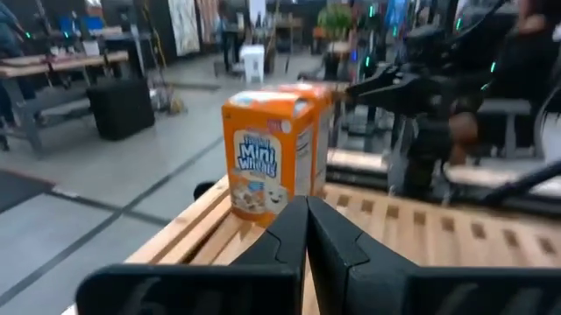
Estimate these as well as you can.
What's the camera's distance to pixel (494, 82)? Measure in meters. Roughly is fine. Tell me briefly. Roughly 0.3 metres from the viewpoint.
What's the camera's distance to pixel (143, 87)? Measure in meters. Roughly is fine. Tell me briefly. Roughly 3.2 metres from the viewpoint.
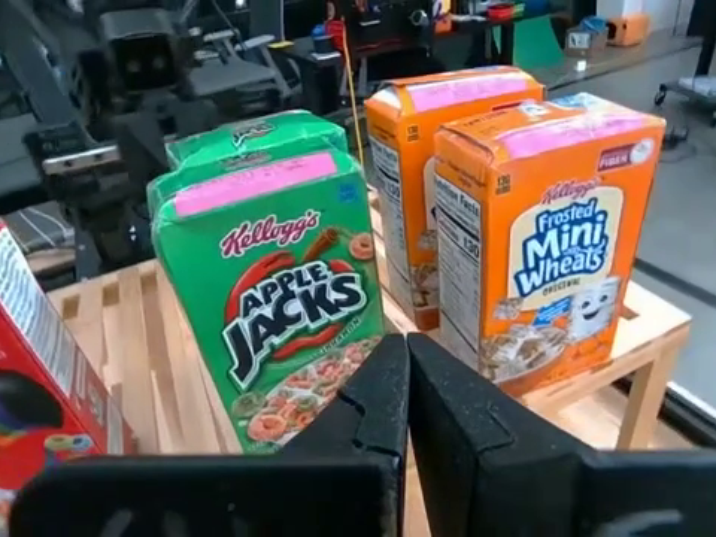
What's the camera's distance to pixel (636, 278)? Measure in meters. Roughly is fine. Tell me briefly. Roughly 1.8 metres from the viewpoint.
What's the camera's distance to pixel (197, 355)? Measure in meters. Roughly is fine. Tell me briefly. Roughly 0.3 metres from the viewpoint.
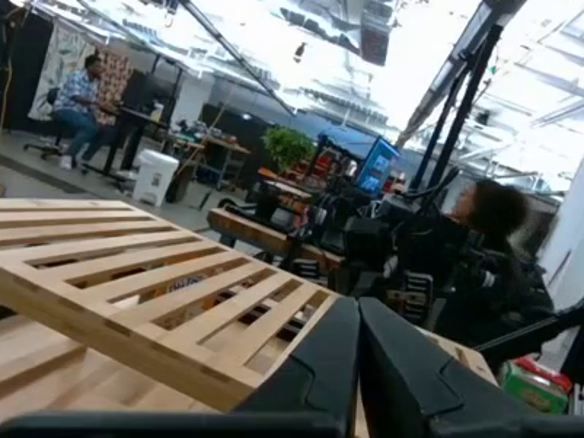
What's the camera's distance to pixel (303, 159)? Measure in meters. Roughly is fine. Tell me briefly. Roughly 2.3 metres from the viewpoint.
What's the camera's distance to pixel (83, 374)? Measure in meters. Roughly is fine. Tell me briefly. Roughly 0.5 metres from the viewpoint.
